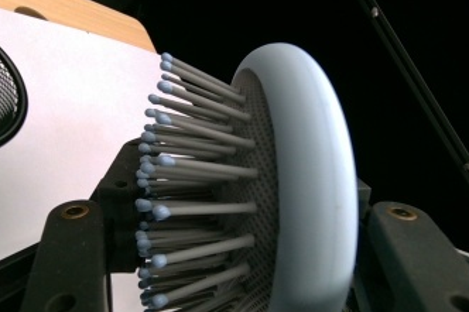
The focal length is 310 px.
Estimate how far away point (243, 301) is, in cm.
7.9
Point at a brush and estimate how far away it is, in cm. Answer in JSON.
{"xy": [246, 236], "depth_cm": 7.8}
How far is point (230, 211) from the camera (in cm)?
7.8
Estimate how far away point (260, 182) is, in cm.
7.8
